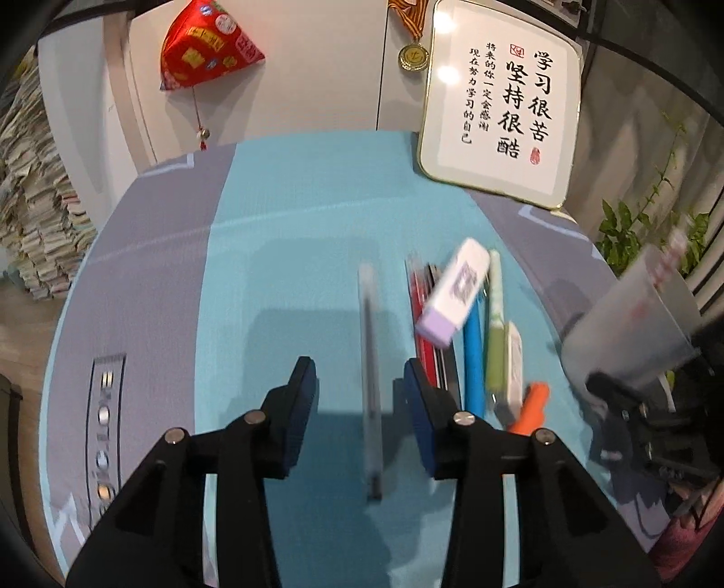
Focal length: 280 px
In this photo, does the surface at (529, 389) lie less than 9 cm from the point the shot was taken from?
No
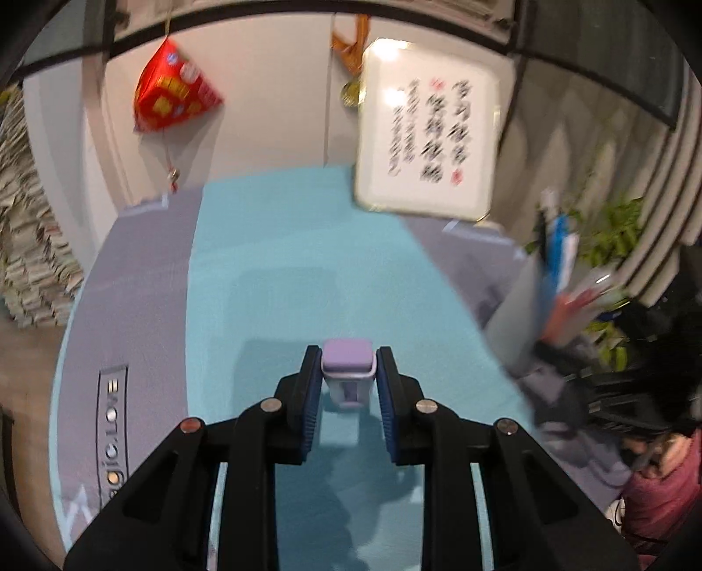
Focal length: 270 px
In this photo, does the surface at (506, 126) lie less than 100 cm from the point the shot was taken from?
Yes
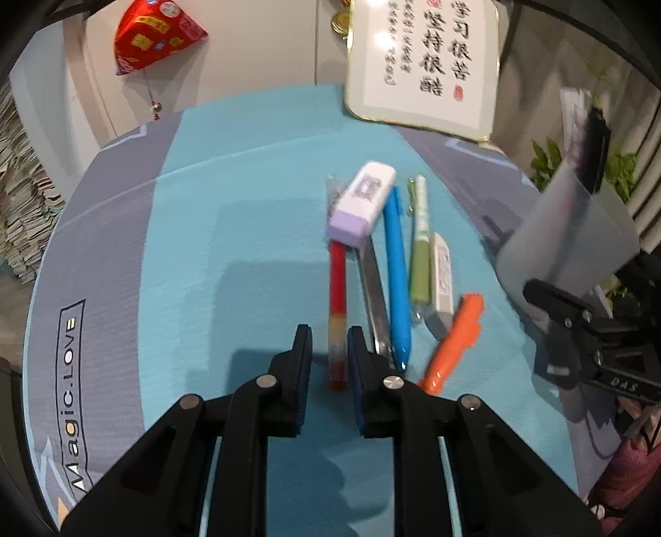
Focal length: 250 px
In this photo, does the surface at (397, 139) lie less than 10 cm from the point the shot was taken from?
No
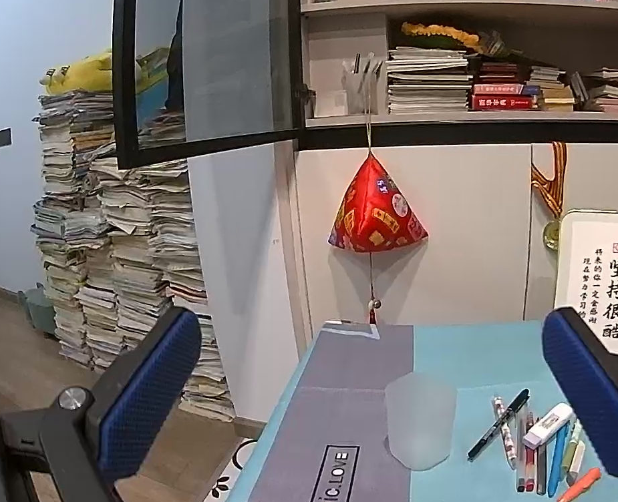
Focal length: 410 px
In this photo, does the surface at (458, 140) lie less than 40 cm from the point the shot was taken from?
No
